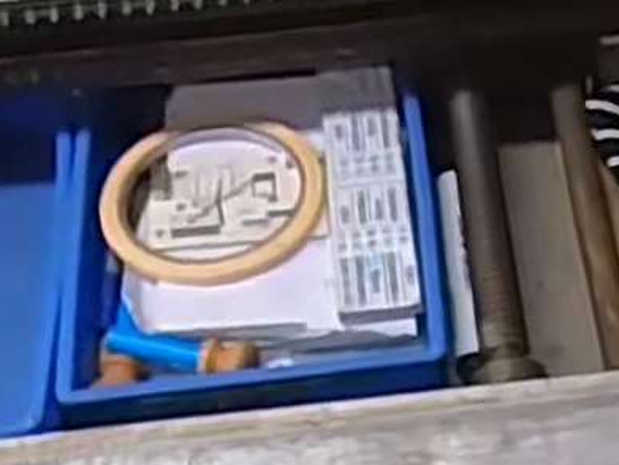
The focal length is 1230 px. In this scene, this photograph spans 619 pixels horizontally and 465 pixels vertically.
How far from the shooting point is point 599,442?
0.343 meters

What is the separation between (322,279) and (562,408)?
6.95 inches

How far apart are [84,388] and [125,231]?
0.275ft

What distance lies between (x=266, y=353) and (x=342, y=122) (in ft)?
0.397

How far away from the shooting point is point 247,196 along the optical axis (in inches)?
21.72

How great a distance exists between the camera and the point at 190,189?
560 millimetres

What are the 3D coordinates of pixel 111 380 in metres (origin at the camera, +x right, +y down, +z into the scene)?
(-0.078, 0.060, 0.504)

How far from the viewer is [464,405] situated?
36.2 cm

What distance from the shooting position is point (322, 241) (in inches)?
20.80

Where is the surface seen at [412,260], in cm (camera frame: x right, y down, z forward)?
(4.2, 1.1, 50.6)

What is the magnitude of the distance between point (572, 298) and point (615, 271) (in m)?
0.034

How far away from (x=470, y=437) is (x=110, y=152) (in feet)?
0.958

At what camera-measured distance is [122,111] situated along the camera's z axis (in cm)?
59.2

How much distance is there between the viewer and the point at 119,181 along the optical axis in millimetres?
565

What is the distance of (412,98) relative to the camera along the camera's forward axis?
56.6 cm

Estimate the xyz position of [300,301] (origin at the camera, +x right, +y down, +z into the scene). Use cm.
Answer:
(-0.4, 2.8, 50.7)

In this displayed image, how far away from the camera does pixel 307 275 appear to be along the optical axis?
515mm
